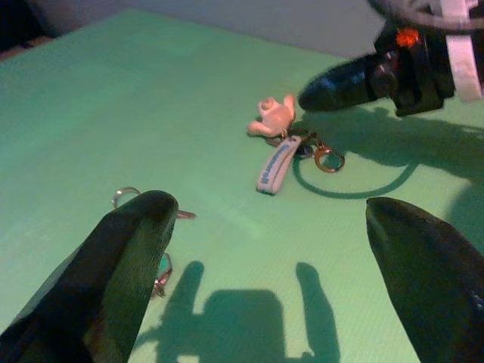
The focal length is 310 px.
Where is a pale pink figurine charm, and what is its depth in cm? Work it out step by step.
Position in the image: (274, 117)
Opposite edges: (270, 97), (272, 137)
Apparent size = √((272 - 270)² + (137 - 97)²) = 40 px
True size ≈ 3.7 cm
Depth = focal length × true size / apparent size = 310 × 3.7 / 40 = 28.7 cm
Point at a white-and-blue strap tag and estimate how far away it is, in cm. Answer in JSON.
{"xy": [276, 164], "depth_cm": 24.3}
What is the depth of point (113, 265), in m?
0.06
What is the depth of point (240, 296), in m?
0.19
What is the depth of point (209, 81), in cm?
34.7
